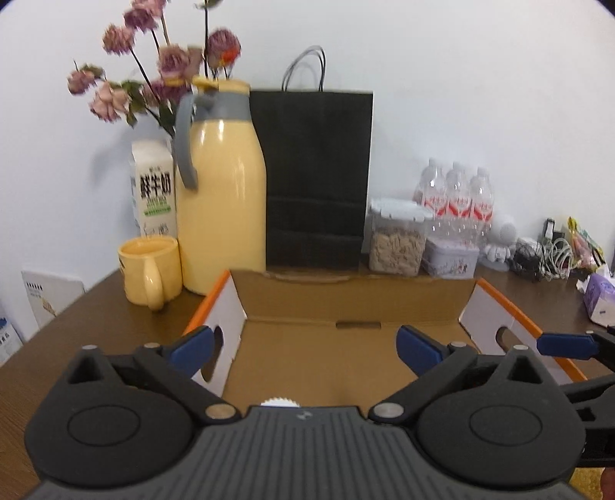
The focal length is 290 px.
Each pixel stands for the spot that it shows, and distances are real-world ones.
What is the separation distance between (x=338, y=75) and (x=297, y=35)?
5.24 inches

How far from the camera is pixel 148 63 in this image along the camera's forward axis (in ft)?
1.659

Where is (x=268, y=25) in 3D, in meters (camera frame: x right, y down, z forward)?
(-0.083, -0.513, 0.480)

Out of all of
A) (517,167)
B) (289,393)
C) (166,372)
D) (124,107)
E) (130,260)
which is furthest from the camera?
(517,167)

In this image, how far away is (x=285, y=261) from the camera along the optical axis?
0.538 meters

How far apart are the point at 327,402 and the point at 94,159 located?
0.797 m

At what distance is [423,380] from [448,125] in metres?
0.641

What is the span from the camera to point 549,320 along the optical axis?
0.356 meters

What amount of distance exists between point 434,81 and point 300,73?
298mm

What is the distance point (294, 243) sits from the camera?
1.730 feet

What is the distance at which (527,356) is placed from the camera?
2.85 inches

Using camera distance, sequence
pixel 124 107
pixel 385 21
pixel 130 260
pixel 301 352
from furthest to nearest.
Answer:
pixel 385 21 > pixel 124 107 > pixel 130 260 > pixel 301 352

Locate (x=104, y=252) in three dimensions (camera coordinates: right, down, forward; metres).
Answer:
(-0.582, -0.015, 0.680)

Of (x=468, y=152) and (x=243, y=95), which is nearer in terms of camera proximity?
(x=243, y=95)

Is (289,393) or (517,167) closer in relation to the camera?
(289,393)

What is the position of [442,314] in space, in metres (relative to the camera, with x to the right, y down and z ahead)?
(0.186, 0.078, 0.355)

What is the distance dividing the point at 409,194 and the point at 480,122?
10.30 inches

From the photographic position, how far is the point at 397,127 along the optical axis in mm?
554

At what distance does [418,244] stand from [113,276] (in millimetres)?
557

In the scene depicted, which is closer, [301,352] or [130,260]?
[301,352]

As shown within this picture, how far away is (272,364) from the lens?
28.3 centimetres

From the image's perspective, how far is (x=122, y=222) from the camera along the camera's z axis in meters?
0.649

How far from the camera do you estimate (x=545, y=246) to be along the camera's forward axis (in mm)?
562
